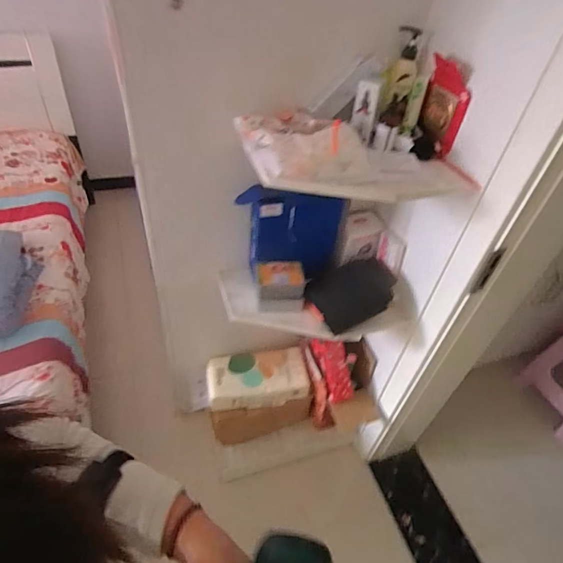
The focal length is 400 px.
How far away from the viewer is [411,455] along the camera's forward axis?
1569mm

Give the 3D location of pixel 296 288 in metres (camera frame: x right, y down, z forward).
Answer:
(0.038, 0.017, 1.018)

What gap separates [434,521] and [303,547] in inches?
51.10

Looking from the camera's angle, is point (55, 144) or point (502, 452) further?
point (55, 144)

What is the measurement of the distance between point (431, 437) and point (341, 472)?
0.502 meters

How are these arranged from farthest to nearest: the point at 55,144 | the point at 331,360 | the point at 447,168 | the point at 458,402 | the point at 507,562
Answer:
1. the point at 55,144
2. the point at 458,402
3. the point at 507,562
4. the point at 331,360
5. the point at 447,168

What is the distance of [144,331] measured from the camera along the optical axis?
191.9 centimetres

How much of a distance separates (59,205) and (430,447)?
2.048 m

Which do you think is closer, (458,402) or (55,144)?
(458,402)

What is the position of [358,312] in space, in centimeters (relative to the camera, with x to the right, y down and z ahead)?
(19.8, 8.0, 101.9)

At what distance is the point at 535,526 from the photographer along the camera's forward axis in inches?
57.89

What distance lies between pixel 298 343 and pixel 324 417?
301 mm

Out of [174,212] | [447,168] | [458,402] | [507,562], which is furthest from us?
[458,402]

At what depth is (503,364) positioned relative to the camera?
6.195ft

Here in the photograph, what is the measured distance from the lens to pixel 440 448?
1.769m

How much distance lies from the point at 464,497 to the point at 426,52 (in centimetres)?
162.1

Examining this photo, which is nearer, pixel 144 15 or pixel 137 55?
pixel 144 15

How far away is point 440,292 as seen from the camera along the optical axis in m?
0.945

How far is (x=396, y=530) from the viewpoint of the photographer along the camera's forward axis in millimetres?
1417

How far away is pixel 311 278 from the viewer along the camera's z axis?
1079 mm

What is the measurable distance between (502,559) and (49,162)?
276.8cm

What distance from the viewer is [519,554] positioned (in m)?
1.449

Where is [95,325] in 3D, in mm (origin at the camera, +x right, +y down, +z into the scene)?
(-900, 212, 1929)
